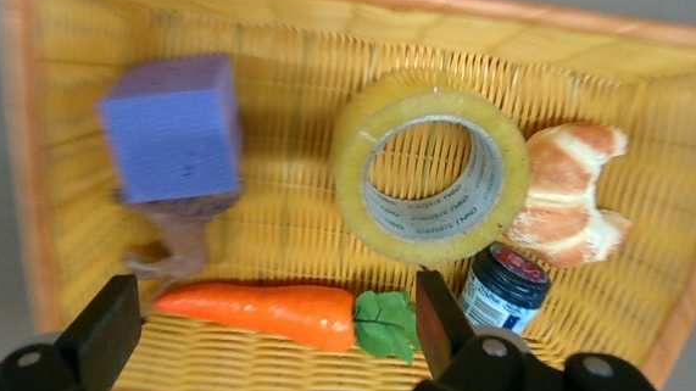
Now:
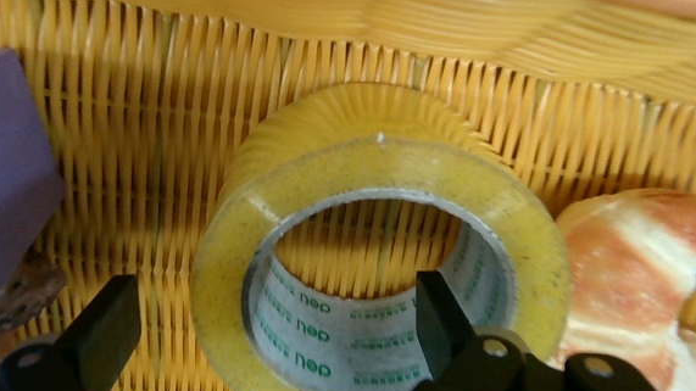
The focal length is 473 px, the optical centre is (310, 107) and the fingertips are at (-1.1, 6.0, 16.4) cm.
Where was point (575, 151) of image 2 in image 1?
[535, 105]
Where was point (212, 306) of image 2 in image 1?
[346, 183]
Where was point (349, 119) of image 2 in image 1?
[410, 86]
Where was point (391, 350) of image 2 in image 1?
[435, 219]
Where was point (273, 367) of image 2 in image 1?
[376, 219]
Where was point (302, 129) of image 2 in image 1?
[386, 92]
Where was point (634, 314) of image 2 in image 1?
[564, 185]
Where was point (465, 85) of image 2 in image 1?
[471, 68]
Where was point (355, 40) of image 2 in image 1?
[410, 43]
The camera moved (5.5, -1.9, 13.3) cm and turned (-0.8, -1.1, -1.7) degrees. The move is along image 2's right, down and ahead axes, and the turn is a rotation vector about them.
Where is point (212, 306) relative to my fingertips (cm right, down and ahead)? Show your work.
Same point in image 1: (346, 183)
Lens distortion: small
With the camera's turn undone = (346, 183) rotated by (0.8, 1.1, 1.7) degrees = (353, 178)
Shift in x = 353 - 212 = 141 px
Pixels from centre = 353 - 310 = 43 px
Depth = (focal length × move right - pixels from centre × move ahead) / shift = (473 × 5.5 - 43 × 13.3) / 141 = (2601.5 - 571.9) / 141 = 2029.6 / 141 = 14.4 cm
Right of the camera = (x - centre x) × depth / focal length = (212 - 310) × 14.4 / 473 = -3.0 cm
Down from the camera = (y - centre y) × depth / focal length = (306 - 107) × 14.4 / 473 = 6.1 cm
From the fingertips = (right, down, depth) - fingertips = (-3.0, 6.1, 14.4) - (-1.1, 6.0, 16.4) = (-1.9, 0.1, -2.0) cm
If I closed now, would that point be between the fingertips? yes
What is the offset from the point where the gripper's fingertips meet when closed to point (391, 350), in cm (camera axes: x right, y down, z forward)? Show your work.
Same point in image 1: (435, 219)
Lens distortion: small
With the camera's turn undone = (435, 219) rotated by (0.8, 1.1, 1.7) degrees = (441, 216)
Shift in y = 216 - 350 = -134 px
Pixels from centre = 216 - 107 = 109 px
Depth = (focal length × move down - pixels from centre × move ahead) / shift = (473 × (-1.9) - 109 × 13.3) / (-134) = (-898.7 - 1449.7) / (-134) = -2348.4 / (-134) = 17.5 cm
Right of the camera ≈ 3.1 cm
Down from the camera ≈ 9.1 cm
From the fingertips = (right, down, depth) - fingertips = (3.1, 9.1, 17.5) - (-1.1, 6.0, 16.4) = (4.2, 3.1, 1.1) cm
If I closed now, would that point be between the fingertips? no
